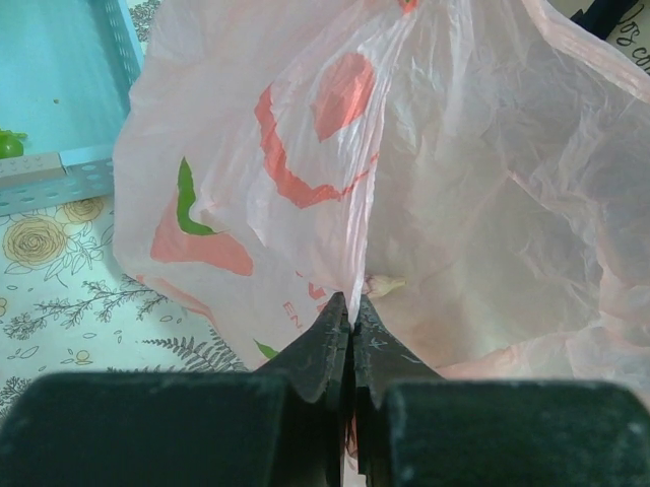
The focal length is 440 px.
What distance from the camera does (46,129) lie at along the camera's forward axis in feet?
1.184

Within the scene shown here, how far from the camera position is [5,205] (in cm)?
31.7

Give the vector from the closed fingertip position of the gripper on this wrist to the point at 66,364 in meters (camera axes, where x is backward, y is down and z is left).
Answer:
(-0.162, 0.063, 0.186)

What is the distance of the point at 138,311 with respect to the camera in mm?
334

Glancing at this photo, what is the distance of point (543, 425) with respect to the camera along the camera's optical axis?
3.0 cm

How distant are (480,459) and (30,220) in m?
0.383

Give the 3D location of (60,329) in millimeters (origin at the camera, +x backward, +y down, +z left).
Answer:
(-317, 60, 185)

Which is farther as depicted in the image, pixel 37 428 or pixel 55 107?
pixel 55 107

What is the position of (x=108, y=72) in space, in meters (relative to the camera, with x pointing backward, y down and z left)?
(-0.392, -0.149, 0.188)

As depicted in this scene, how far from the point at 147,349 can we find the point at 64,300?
0.222ft

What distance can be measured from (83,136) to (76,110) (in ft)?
0.083

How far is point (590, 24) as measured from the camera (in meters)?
0.340

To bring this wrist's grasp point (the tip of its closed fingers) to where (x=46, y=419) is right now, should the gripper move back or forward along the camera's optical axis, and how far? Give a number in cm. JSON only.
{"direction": "back", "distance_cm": 11.6}

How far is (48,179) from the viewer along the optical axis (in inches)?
11.58

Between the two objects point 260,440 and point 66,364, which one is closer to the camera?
point 260,440

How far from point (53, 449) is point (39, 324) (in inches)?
13.29

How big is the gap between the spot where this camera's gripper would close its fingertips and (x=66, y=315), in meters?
0.260

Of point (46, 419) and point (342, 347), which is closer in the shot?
point (46, 419)

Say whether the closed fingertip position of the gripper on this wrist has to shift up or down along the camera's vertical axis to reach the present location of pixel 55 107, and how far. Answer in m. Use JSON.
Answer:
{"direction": "up", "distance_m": 0.131}

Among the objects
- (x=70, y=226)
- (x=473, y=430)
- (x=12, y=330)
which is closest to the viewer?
(x=473, y=430)

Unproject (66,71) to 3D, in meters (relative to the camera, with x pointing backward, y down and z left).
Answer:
(-0.382, -0.145, 0.217)

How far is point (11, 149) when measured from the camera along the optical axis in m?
0.324

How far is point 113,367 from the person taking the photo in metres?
0.317

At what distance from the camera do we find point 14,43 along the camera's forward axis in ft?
1.242

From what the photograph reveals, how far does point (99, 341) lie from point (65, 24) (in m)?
0.280

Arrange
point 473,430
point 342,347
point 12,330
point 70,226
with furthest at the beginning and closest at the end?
point 70,226 > point 12,330 > point 342,347 > point 473,430
